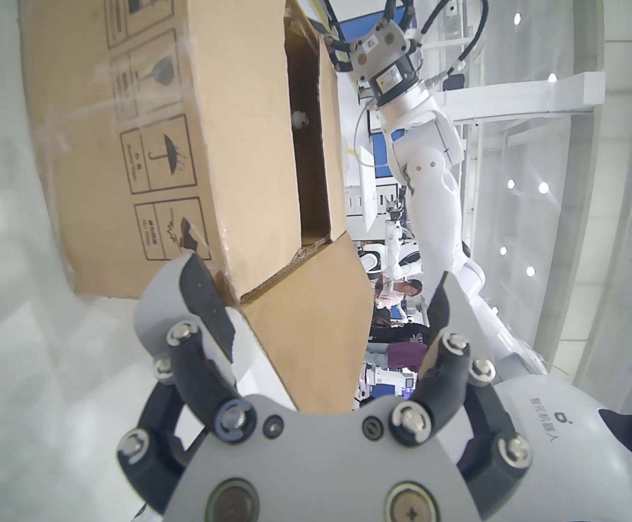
Please determine whether the spot at <88, 301> is closer to the camera than the spot at <544, 125>. (yes/no)
Answer:
yes
which is deeper the spot at <548, 131> or the spot at <213, 200>
Answer:
the spot at <548, 131>
Between the spot at <548, 131> and the spot at <213, 200>, what's the distance?
Answer:
619.0 cm
i need the depth for the spot at <333, 93>
Answer:
32.1 cm
I need to know: is the spot at <110, 157> over 30 cm from the camera? (yes/no)
Answer:
no
